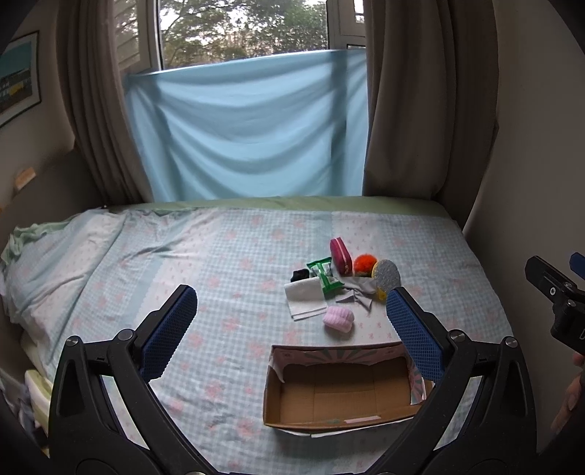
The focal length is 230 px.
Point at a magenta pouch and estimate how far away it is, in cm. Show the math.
Position in the image: (341, 255)
Edges: (334, 238), (347, 276)
Apparent size = √((347 − 334)² + (276 − 238)²) = 40 px
Actual size ≈ 11.8 cm
Depth = focal length × actual size ÷ apparent size = 230 × 11.8 ÷ 40 = 67.8 cm
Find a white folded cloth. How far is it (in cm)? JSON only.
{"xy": [305, 297], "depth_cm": 58.3}
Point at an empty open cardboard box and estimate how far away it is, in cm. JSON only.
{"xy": [342, 391], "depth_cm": 38.3}
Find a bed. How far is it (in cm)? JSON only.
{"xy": [219, 255], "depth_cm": 72.9}
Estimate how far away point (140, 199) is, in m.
1.083
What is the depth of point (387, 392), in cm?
36.1
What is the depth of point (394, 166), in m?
0.850
